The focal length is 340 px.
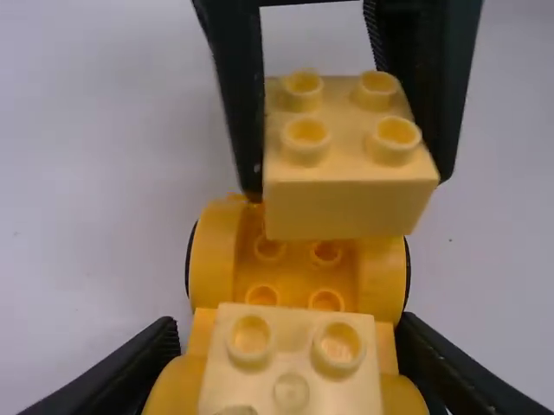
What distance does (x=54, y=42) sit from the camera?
0.719 feet

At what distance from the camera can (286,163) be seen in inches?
2.50

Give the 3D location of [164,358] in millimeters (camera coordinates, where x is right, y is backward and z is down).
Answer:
(-30, -83, 37)

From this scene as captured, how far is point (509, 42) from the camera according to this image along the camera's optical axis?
0.777ft

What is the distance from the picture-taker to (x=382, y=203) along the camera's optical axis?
0.066 m

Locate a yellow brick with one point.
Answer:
(290, 380)

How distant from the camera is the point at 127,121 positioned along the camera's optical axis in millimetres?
169

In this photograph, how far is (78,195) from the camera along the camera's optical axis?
5.42 inches

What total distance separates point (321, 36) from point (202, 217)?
0.195 metres

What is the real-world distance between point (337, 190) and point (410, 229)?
0.073ft

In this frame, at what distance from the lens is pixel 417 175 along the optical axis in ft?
0.204

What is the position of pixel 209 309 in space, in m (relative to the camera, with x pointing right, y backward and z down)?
(-0.019, -0.085, 0.025)

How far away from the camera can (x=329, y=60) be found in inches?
8.41

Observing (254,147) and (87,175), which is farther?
(87,175)

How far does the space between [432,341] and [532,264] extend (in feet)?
0.253

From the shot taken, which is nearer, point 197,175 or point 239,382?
point 239,382

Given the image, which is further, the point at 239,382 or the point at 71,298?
the point at 71,298
